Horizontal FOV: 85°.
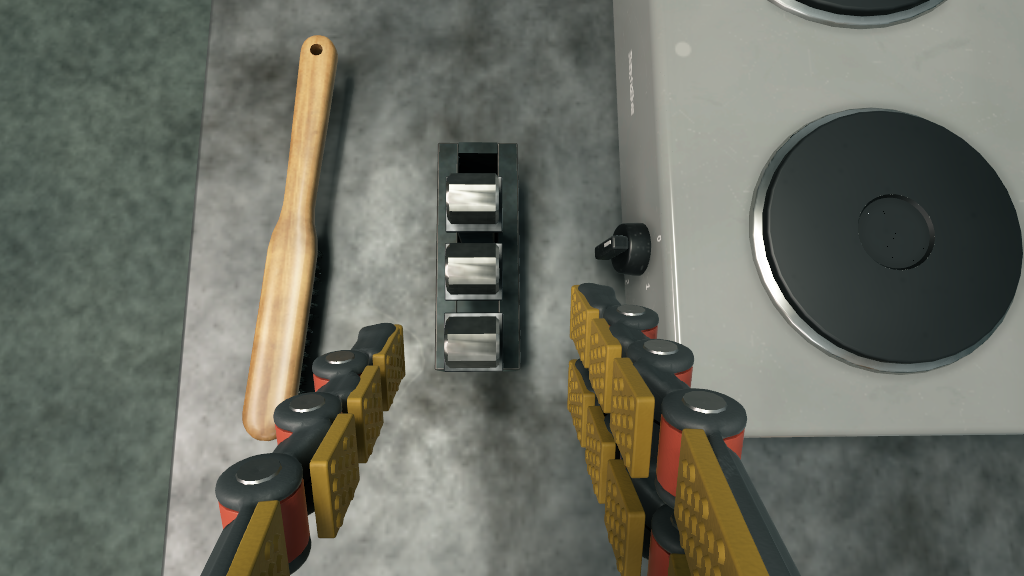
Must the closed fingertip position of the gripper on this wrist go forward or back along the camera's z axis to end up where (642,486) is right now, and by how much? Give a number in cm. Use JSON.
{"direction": "back", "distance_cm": 4.4}

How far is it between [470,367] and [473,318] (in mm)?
23

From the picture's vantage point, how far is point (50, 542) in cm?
116.9

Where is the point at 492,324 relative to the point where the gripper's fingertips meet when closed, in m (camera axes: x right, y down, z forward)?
(-0.001, -0.010, 0.082)

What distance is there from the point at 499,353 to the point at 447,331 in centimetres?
3.2

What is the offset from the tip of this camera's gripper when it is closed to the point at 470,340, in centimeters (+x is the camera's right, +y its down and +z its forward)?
(-1.0, -0.3, 7.7)

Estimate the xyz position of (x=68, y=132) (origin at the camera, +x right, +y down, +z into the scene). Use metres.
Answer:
(-1.042, -0.365, 1.316)

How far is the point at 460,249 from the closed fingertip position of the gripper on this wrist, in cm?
9.9

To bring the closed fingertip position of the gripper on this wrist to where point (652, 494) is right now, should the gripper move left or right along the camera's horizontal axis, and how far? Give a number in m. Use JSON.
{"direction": "right", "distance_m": 0.038}

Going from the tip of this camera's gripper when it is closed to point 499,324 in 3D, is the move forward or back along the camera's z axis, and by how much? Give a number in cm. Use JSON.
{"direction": "forward", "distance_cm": 9.9}

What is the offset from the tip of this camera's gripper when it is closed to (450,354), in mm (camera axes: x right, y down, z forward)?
(-19, 3, 78)

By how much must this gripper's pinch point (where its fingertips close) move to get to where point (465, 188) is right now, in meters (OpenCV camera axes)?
(-0.013, -0.071, 0.088)

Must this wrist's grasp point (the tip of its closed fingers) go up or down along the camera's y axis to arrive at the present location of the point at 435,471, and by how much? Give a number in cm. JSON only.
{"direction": "down", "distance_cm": 9.6}

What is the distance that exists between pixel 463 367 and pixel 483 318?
24 mm

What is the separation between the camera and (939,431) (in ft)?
1.031

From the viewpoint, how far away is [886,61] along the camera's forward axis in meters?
0.349

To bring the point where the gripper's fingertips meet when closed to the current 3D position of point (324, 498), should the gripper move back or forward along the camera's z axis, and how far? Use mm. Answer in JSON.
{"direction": "back", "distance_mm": 56}

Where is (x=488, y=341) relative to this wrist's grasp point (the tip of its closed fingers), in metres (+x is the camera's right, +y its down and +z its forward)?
(-0.003, -0.002, 0.078)

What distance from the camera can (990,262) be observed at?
0.319 m

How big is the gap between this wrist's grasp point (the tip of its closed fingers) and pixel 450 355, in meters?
0.080
